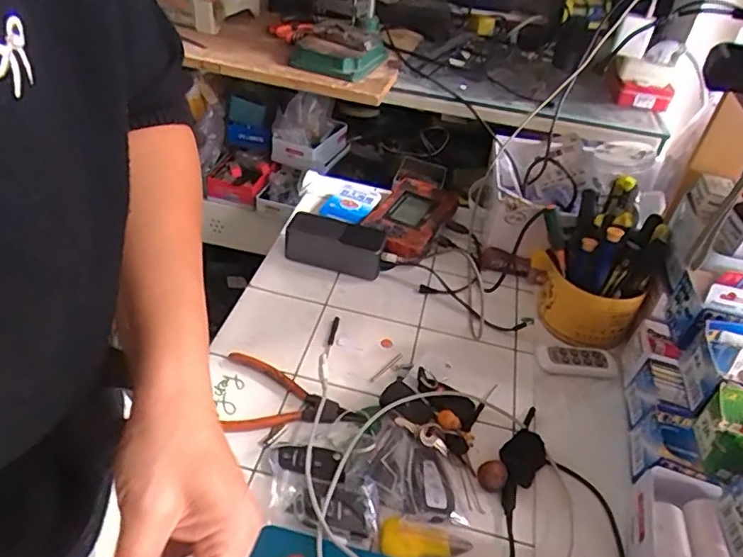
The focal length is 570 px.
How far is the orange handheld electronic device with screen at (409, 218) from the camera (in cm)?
84.4
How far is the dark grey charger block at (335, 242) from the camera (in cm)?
76.7
